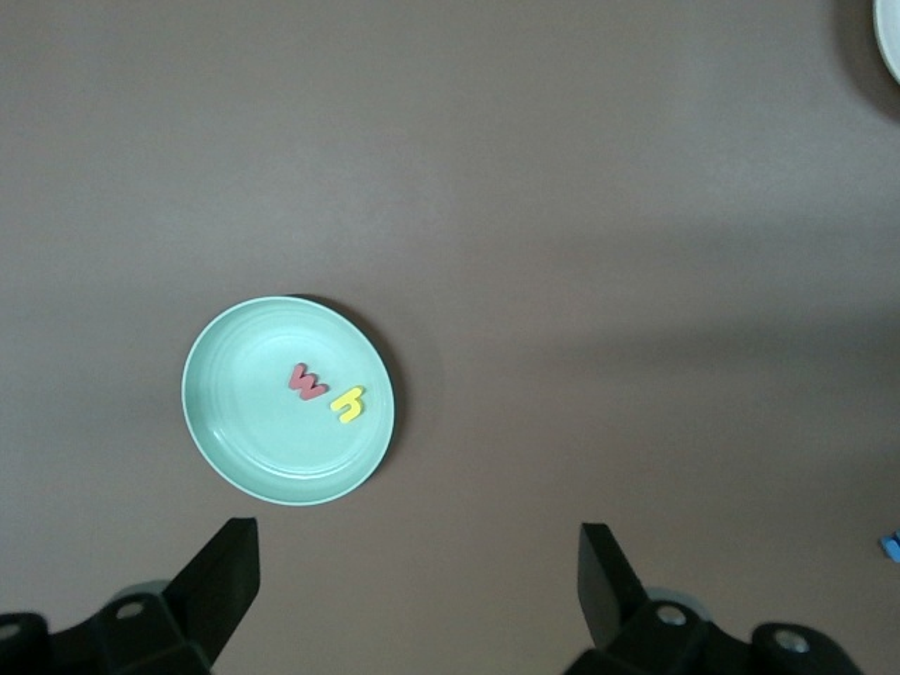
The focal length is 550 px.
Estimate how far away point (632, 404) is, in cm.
49.4
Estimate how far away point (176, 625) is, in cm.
10.2
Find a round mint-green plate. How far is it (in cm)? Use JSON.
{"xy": [276, 429], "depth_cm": 52.5}
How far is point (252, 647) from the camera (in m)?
0.588
